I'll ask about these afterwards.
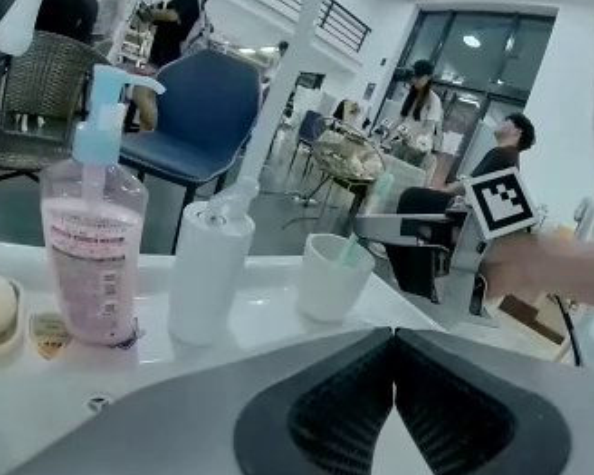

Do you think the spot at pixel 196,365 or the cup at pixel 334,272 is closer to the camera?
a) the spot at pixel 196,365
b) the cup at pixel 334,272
a)
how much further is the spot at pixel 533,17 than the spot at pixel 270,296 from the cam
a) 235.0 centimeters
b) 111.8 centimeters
a)
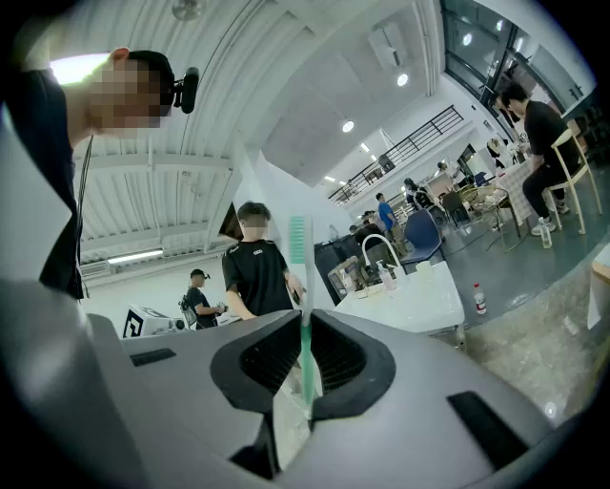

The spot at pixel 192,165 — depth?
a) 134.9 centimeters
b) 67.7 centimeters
a)
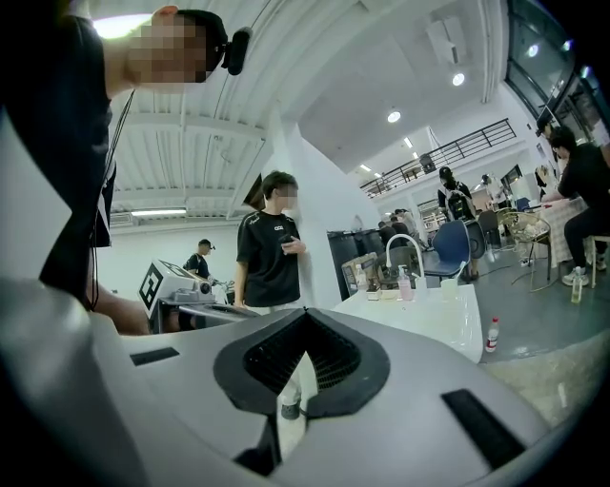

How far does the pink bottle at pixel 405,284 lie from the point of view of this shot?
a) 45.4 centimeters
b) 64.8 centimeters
b)
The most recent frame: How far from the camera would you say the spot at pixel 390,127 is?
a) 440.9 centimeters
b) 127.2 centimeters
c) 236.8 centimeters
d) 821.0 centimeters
a)
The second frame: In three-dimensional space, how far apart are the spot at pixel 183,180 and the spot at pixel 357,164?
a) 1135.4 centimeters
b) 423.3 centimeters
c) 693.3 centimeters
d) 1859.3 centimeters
c)
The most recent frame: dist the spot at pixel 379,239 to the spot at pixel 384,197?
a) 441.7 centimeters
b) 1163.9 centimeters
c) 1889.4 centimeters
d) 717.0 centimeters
a)
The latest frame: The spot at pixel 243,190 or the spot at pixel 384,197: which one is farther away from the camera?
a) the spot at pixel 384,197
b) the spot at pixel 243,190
a)
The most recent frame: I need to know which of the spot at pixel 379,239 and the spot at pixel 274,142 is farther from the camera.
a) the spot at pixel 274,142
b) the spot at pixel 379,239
b)
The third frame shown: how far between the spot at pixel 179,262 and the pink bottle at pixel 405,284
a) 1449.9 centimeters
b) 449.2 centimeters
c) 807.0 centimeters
b)
